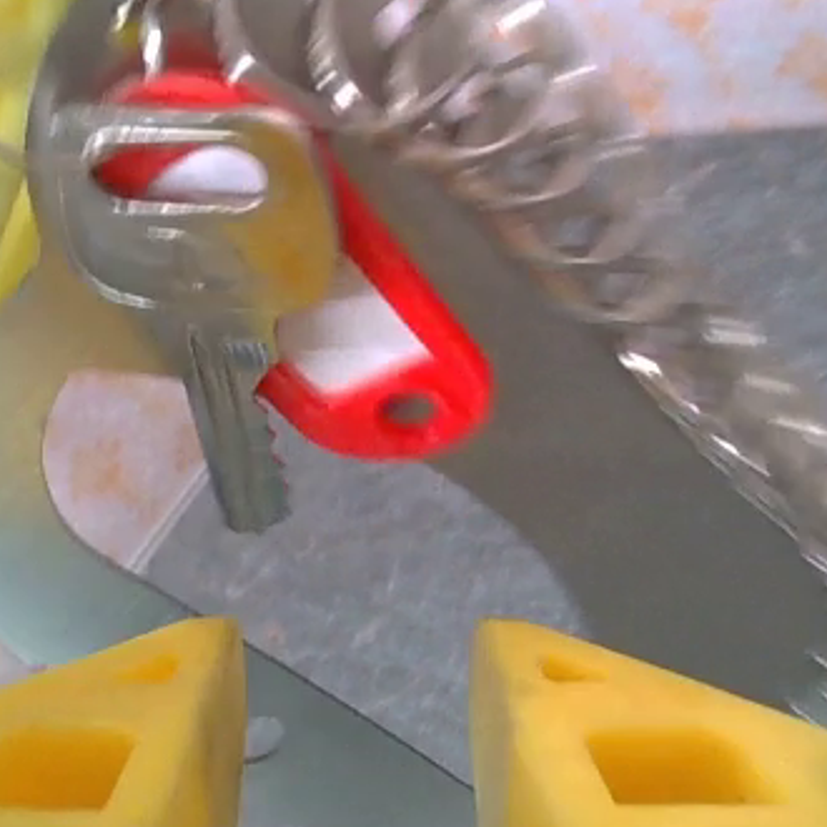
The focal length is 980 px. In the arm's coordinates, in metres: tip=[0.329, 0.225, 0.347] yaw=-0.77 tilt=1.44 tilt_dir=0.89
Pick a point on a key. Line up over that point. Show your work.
Key: at (216, 322)
Going straight down, the gripper lands: below the picture
Gap right in the picture ≈ 0.001 m
Gap up in the picture ≈ 0.025 m
Picture right, in the arm's axes = (cos(yaw), sin(yaw)) = (cos(-0.77), sin(-0.77)) = (0.718, -0.696)
Picture up, in the arm's axes = (-sin(yaw), cos(yaw)) = (0.696, 0.718)
Move = gap right × picture right + gap up × picture up = 0.001 × (0.718, -0.696) + 0.025 × (0.696, 0.718) = (0.018, 0.017) m
New position = tip + move = (0.329, 0.225) + (0.018, 0.017) = (0.347, 0.242) m
Distance to move = √(0.018² + 0.017²) = 0.025 m
Lined up to begin with (within 0.02 m)? 0.025 ≥ 0.02, so no
